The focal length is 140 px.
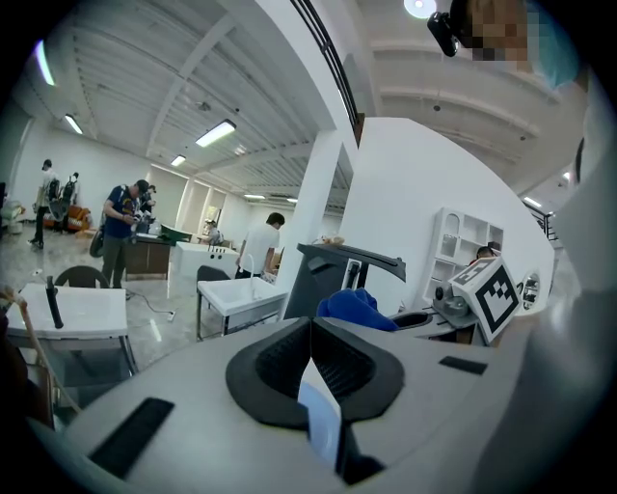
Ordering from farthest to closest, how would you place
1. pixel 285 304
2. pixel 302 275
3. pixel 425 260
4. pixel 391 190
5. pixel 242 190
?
pixel 242 190 → pixel 391 190 → pixel 425 260 → pixel 285 304 → pixel 302 275

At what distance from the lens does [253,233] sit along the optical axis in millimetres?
1886

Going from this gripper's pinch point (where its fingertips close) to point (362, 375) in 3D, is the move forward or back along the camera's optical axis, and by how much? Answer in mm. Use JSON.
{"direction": "back", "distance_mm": 55}

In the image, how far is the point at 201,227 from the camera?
179.69 inches

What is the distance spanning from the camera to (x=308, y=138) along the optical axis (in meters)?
1.974

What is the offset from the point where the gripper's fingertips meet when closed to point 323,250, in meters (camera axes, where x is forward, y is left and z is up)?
(0.727, -0.078, 0.028)

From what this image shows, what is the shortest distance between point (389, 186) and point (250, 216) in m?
4.955

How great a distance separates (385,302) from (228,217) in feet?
18.942

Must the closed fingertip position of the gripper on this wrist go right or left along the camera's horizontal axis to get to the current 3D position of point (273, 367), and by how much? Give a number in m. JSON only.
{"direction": "left", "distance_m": 0.027}

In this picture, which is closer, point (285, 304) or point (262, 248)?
point (285, 304)

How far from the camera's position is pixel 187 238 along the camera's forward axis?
411.3 centimetres

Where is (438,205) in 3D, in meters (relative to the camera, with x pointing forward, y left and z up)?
(1.632, -1.845, 0.584)

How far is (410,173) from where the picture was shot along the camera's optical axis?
1836mm

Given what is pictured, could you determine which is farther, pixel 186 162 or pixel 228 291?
pixel 186 162

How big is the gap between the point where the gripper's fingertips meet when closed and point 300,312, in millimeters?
838

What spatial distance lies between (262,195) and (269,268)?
3.908m

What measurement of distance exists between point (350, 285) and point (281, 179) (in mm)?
3944

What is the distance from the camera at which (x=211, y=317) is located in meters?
1.639

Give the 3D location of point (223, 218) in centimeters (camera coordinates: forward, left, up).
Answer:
(493.7, 318.5, 102.4)

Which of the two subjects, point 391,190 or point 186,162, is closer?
point 391,190

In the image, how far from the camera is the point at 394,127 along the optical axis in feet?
6.479

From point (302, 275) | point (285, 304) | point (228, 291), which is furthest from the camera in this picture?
point (285, 304)

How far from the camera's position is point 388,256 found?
1870 millimetres

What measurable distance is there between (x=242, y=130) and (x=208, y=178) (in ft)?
11.155

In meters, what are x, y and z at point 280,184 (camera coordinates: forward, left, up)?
(4.372, 0.905, 1.942)

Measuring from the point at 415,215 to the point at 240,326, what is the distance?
95.22 inches

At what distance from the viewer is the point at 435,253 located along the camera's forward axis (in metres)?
1.419
